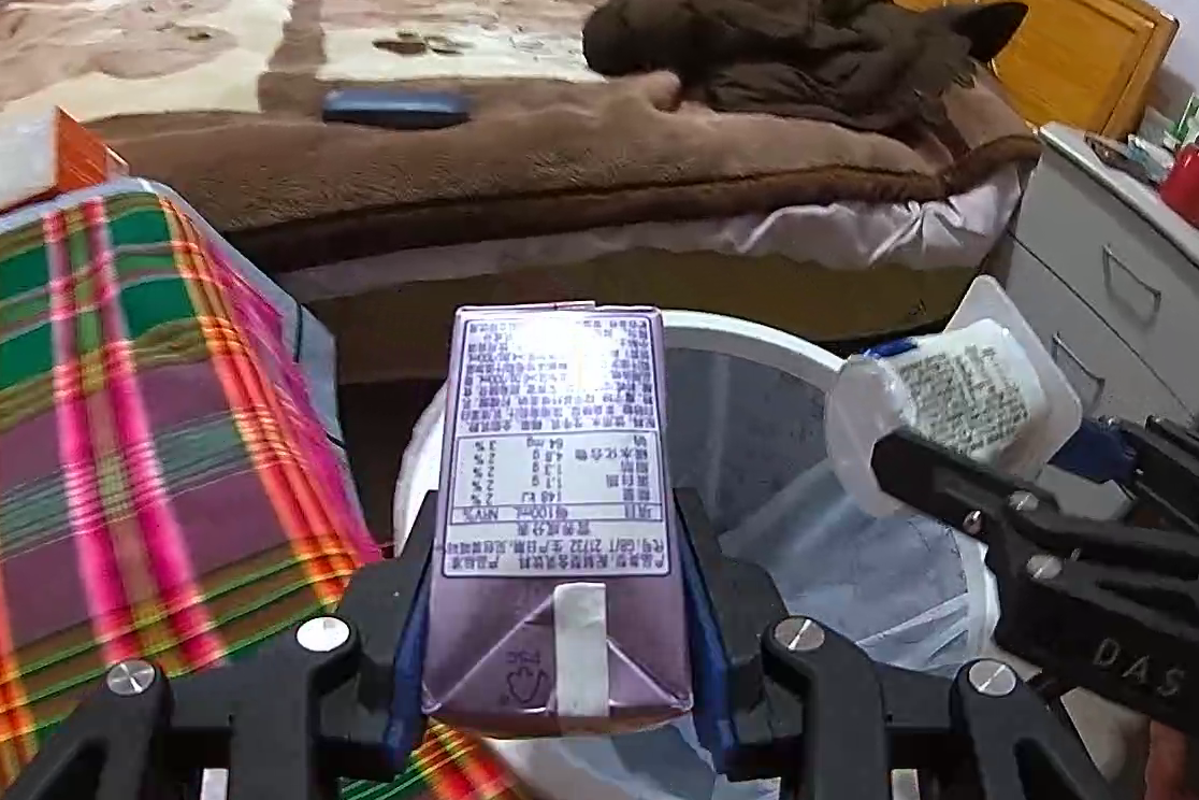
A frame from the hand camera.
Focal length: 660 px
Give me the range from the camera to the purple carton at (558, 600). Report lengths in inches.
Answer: 3.5in.
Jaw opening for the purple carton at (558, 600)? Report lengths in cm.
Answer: 3.6cm.
